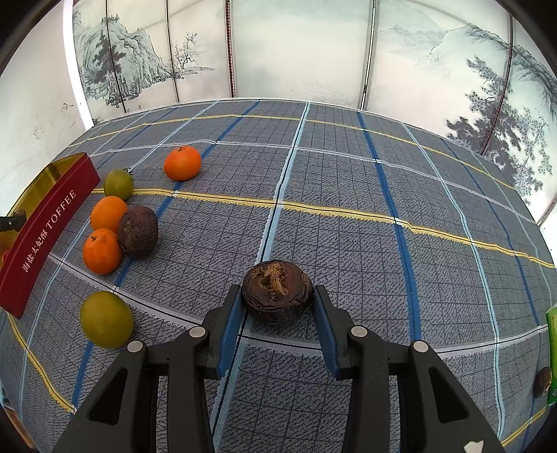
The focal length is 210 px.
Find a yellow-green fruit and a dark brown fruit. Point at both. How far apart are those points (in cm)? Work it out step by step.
Yellow-green fruit: pixel (118, 181), depth ≈ 16.9 cm
Dark brown fruit: pixel (277, 291), depth ≈ 10.4 cm
Difference in the image plane ≈ 18.0 cm
Depth difference = 16.9 - 10.4 = 6.5 cm
Straight-line distance = √(difference in the image plane² + depth difference²) = √(18.0² + 6.5²) = 19.1 cm
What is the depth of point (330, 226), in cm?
16.3
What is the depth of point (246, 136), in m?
0.27
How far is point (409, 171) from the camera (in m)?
0.22
